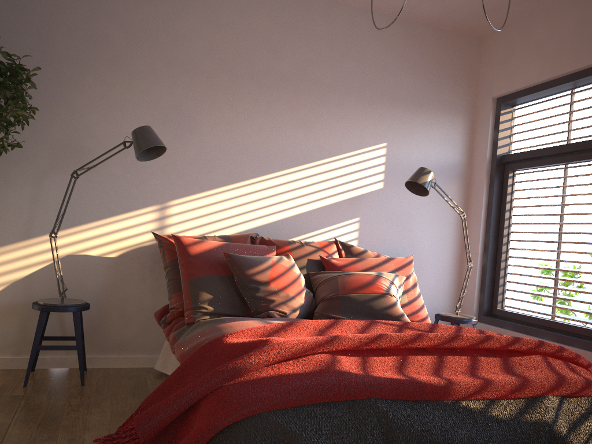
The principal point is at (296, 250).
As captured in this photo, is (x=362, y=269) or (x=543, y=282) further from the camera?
(x=543, y=282)

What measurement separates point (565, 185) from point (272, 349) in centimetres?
299

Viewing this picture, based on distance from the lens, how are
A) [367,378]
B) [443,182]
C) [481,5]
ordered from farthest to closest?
[443,182]
[481,5]
[367,378]

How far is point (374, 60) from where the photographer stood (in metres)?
4.21

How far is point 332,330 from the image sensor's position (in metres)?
2.33

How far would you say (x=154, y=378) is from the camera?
343cm

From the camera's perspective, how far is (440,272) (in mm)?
4525

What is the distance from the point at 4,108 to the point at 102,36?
116 centimetres

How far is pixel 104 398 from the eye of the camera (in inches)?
117

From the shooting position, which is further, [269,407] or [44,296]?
[44,296]

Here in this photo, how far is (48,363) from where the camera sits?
3.46 m

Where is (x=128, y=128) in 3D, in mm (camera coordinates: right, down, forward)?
(-1170, -854, 3579)

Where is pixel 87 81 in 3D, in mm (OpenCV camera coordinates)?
(-1415, -1143, 3477)

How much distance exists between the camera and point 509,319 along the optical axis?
4.25 metres

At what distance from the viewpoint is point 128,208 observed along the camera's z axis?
3.60m

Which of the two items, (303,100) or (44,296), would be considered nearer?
(44,296)

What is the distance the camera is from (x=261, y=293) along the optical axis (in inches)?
120

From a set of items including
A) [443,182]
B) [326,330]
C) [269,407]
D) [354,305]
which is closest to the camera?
[269,407]

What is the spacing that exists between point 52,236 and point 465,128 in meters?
3.46

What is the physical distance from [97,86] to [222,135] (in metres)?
0.91

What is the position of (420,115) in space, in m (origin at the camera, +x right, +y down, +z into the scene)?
(1.07, -1.15, 4.38)

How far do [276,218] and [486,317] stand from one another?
6.51 ft

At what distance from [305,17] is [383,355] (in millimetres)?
2936
